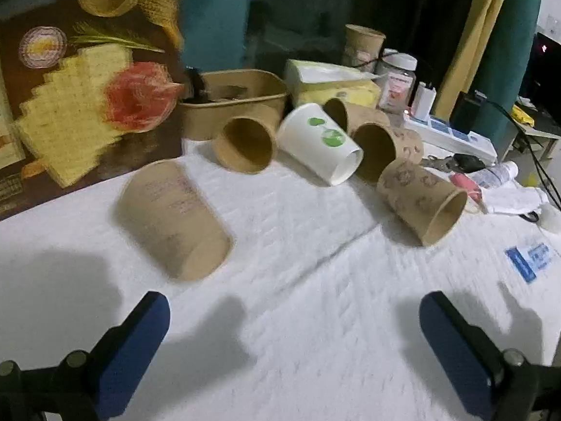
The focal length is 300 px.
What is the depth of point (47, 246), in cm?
22.3
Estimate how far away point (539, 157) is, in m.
1.12
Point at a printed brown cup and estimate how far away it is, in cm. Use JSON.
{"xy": [430, 203], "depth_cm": 26.5}
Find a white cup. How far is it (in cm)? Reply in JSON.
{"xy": [309, 134], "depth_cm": 32.5}
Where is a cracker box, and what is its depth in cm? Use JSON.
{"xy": [85, 118], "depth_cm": 24.3}
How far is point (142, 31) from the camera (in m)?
0.23
